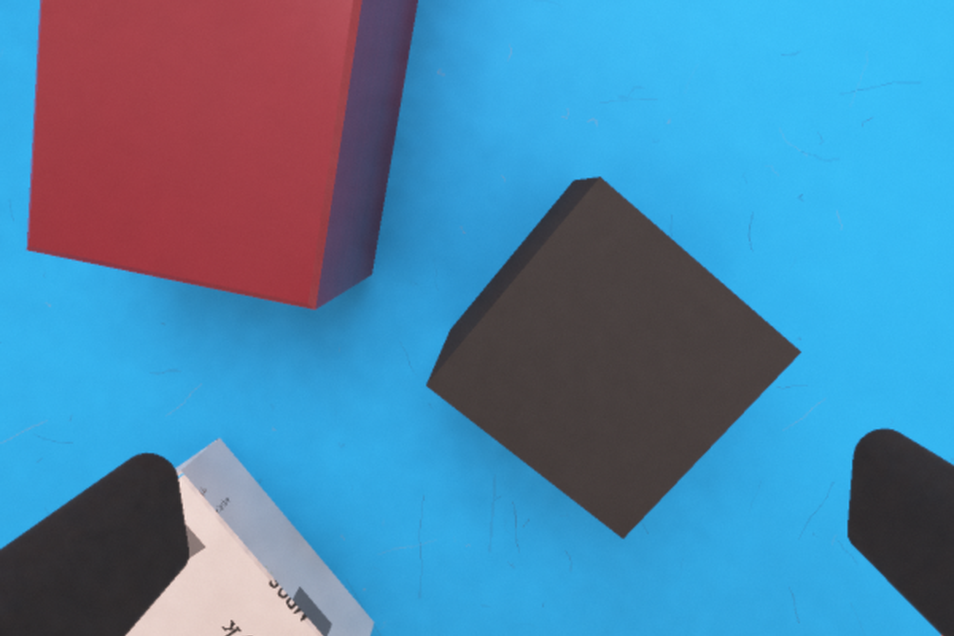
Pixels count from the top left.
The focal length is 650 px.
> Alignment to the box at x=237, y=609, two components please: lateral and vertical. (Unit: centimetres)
left 7.8 cm / down 6.9 cm
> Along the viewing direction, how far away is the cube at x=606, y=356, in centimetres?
13.5 cm
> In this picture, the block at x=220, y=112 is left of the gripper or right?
left
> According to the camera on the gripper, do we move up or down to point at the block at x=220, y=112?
up
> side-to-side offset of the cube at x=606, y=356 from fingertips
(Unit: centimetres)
right 1.9 cm
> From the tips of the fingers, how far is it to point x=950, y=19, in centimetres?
17.6 cm
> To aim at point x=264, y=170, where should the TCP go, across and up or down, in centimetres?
left 4.8 cm / up 5.1 cm
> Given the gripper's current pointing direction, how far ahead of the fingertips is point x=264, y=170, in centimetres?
3.7 cm
